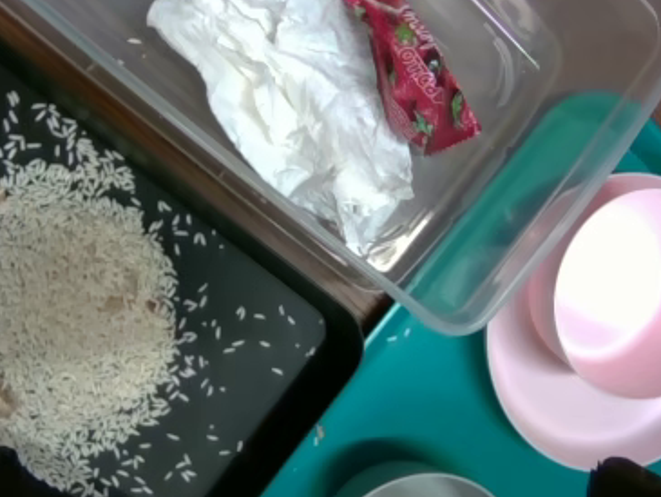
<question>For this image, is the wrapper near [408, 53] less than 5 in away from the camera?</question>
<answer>No</answer>
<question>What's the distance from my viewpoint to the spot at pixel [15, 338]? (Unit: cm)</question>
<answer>About 30 cm</answer>
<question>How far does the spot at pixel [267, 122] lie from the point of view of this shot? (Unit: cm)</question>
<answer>About 30 cm</answer>
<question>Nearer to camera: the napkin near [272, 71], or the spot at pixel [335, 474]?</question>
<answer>The napkin near [272, 71]</answer>
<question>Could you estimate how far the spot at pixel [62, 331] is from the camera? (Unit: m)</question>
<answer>About 0.30 m</answer>
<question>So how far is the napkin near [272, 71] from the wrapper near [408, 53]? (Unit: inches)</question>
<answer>About 3 in</answer>
